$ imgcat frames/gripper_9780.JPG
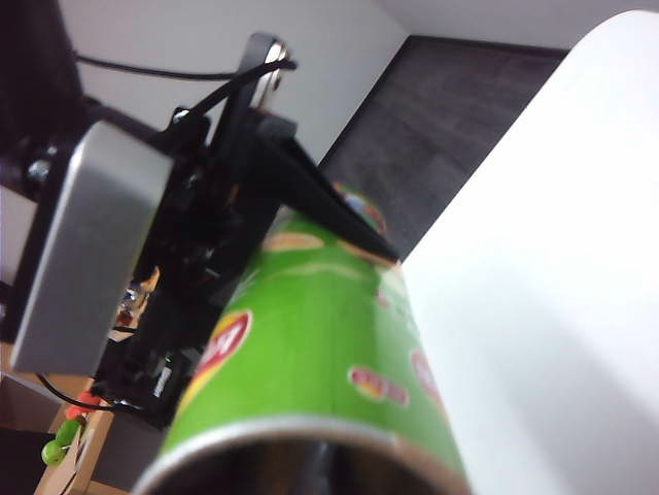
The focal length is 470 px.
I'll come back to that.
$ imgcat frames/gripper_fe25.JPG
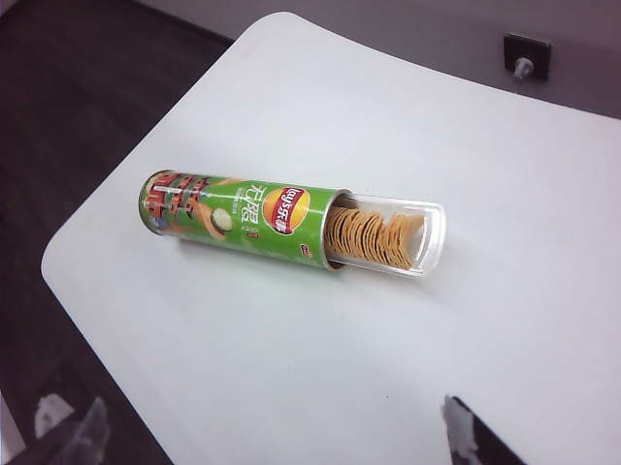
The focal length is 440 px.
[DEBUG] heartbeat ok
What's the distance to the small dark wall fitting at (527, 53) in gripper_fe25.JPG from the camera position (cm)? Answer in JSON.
{"result_cm": 83.7}
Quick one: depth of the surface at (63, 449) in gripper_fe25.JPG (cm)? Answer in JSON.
{"result_cm": 7.8}
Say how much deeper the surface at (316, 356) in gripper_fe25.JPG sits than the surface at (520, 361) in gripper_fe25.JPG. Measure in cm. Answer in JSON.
{"result_cm": 5.4}
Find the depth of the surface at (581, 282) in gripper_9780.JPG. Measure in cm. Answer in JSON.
{"result_cm": 34.6}
